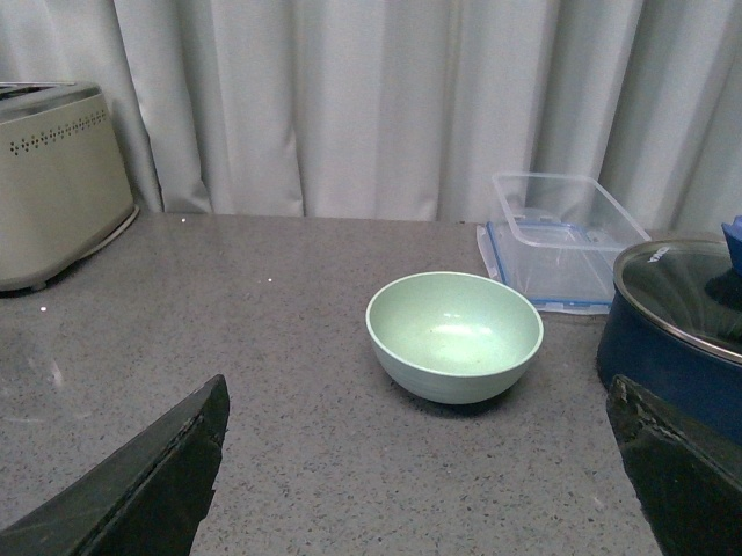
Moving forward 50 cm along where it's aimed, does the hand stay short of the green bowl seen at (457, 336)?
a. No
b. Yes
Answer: a.
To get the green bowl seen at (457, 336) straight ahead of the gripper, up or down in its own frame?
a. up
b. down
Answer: b.
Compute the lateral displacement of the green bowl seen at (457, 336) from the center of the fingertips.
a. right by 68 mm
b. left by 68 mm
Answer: a.
